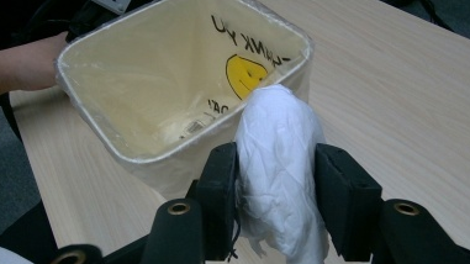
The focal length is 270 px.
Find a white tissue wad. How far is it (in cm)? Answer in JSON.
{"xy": [279, 132], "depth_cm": 9.4}
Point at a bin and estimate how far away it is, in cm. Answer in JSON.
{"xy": [159, 75], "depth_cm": 28.9}
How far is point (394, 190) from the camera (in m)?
0.280
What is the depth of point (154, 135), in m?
0.321
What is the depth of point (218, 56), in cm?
30.5
